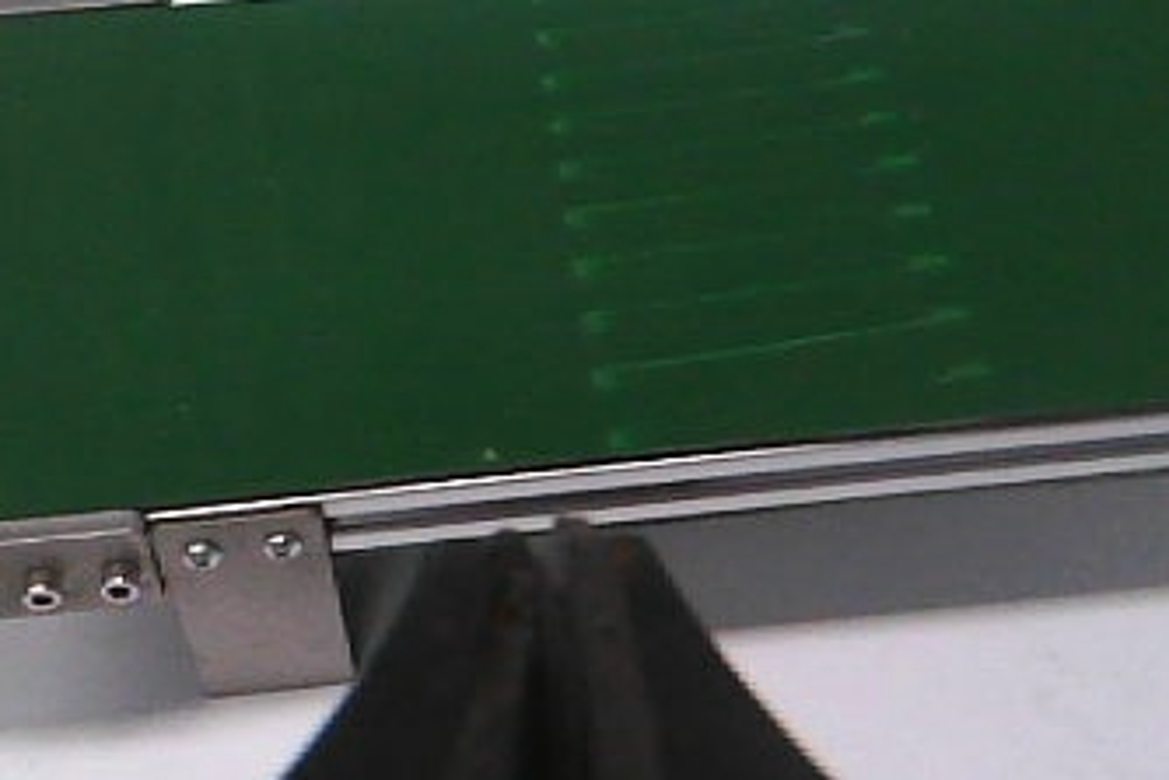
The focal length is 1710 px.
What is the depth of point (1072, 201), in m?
0.377
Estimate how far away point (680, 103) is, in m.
0.402
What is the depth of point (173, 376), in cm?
35.2
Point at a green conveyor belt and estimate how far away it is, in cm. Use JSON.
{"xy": [365, 239], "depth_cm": 37.6}
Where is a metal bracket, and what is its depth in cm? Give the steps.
Pixel: (246, 578)
Edges: (175, 613), (333, 582)
Size in pixels = √((333 − 175)² + (613 − 582)²) = 161 px
Physical size ≈ 3.3 cm
Depth = focal length × physical size / size in pixels = 1710 × 3.3 / 161 = 35.0 cm
